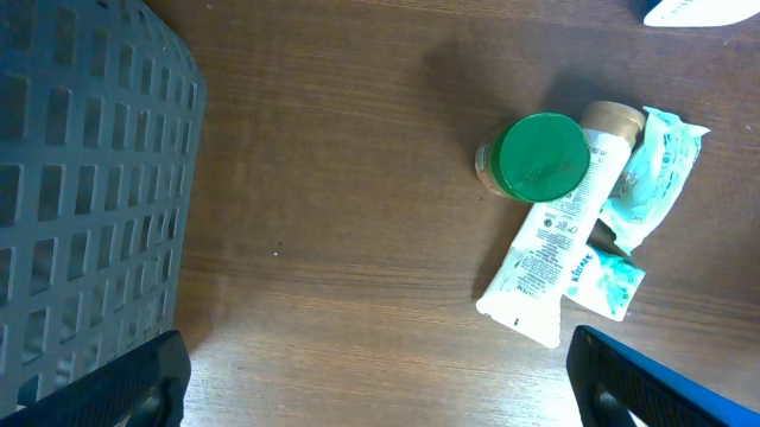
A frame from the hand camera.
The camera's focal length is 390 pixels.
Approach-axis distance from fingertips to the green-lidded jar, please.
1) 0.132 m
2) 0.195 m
2) 0.195 m

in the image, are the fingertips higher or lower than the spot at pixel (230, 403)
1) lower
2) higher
2) higher

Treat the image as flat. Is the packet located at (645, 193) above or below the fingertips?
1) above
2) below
1) above

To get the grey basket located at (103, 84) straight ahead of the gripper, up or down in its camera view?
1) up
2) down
1) up

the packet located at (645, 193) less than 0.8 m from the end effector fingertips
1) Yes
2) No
1) Yes

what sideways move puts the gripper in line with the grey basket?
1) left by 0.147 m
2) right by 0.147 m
1) left by 0.147 m

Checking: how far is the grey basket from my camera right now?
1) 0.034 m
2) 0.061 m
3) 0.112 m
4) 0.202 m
4) 0.202 m

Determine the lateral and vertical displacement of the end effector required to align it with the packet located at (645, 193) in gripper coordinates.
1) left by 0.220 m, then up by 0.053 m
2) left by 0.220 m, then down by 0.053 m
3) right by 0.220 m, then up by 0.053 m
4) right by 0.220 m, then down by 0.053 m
4) right by 0.220 m, then down by 0.053 m

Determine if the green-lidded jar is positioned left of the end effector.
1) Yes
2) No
2) No

